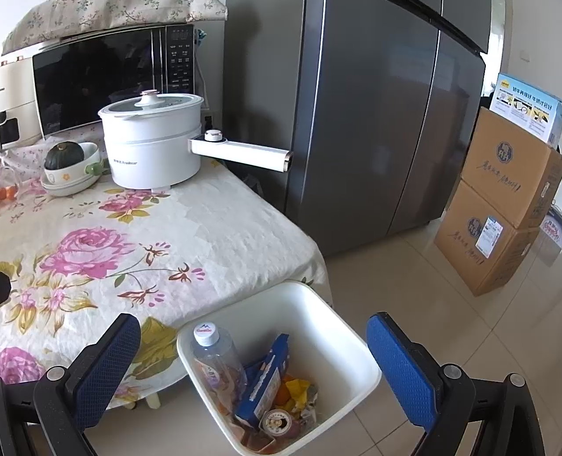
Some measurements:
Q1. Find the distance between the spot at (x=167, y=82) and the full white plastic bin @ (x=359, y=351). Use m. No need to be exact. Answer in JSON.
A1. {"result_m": 0.73}

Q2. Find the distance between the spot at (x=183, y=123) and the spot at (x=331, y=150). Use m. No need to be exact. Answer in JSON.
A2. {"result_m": 0.32}

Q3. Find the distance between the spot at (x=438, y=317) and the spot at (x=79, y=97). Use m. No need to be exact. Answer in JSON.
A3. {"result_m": 1.20}

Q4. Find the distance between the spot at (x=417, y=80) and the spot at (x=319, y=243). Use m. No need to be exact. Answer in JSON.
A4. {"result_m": 0.54}

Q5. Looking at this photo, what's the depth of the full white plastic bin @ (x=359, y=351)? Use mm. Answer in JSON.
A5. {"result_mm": 345}

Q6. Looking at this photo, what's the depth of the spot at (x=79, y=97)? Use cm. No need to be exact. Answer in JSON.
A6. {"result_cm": 49}

